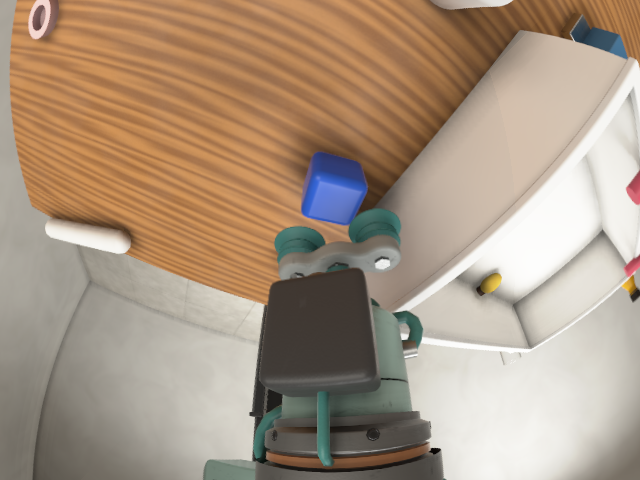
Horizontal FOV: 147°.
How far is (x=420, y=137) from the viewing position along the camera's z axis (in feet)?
0.699

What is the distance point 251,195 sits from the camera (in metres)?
0.263

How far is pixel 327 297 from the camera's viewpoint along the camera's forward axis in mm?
71

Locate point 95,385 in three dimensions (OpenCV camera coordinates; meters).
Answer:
(-1.962, 1.272, 1.283)

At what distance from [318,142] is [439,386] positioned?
2.453 meters

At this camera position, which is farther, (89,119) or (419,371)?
(419,371)

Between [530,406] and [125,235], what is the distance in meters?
2.272

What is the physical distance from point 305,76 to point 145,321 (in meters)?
2.630

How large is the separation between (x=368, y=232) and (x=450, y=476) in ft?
8.294

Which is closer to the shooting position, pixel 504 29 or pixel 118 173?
pixel 504 29

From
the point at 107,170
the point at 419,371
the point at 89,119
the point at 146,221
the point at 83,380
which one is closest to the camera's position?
the point at 89,119

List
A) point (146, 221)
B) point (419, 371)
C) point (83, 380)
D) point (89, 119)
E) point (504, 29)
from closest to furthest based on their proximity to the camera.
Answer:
point (504, 29)
point (89, 119)
point (146, 221)
point (83, 380)
point (419, 371)

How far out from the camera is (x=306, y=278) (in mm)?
78

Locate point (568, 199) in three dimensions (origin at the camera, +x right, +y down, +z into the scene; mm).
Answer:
(374, -61, 240)

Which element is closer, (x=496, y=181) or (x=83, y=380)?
(x=496, y=181)

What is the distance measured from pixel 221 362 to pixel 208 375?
7.76 inches

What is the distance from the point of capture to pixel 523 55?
0.116 metres

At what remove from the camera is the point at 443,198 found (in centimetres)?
17.7

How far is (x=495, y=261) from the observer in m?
0.336

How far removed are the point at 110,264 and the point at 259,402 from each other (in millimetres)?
1810

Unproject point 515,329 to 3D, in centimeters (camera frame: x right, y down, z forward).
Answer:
(40.3, 18.5, 38.3)

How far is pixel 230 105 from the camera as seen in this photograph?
191 millimetres

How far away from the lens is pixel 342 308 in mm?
67
